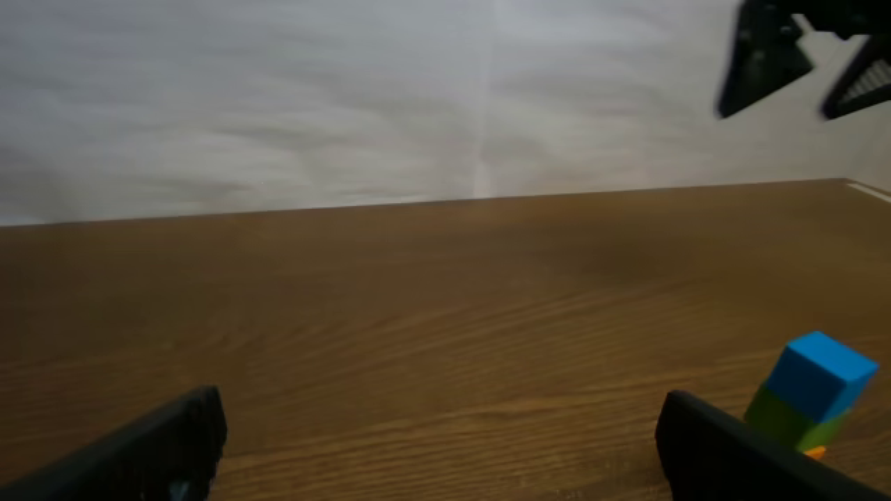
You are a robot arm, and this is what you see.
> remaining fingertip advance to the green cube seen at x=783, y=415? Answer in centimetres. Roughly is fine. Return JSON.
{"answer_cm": 11}
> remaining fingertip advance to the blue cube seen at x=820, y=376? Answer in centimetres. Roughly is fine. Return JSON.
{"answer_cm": 10}
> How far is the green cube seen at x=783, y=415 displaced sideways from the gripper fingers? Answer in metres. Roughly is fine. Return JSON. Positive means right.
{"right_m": 0.17}
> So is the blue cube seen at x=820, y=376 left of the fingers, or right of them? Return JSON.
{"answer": "right"}
